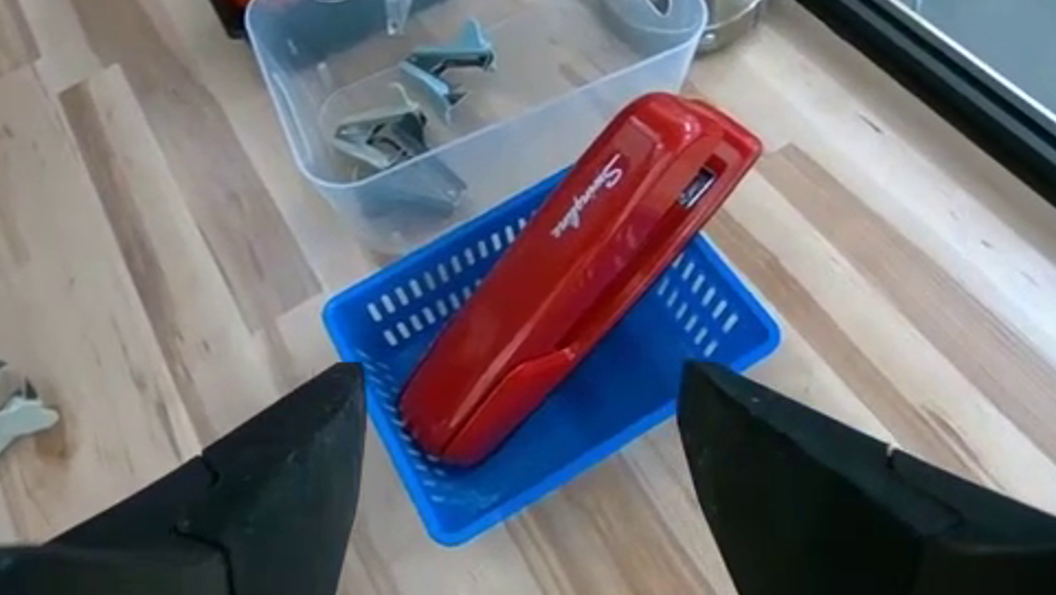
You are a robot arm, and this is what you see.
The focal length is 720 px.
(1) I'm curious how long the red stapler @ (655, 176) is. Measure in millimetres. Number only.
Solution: 167
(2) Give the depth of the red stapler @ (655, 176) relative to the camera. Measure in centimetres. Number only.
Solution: 23.3
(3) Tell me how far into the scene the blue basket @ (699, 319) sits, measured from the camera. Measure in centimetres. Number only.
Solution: 31.1
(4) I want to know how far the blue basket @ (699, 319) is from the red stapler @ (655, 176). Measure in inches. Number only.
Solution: 4.0
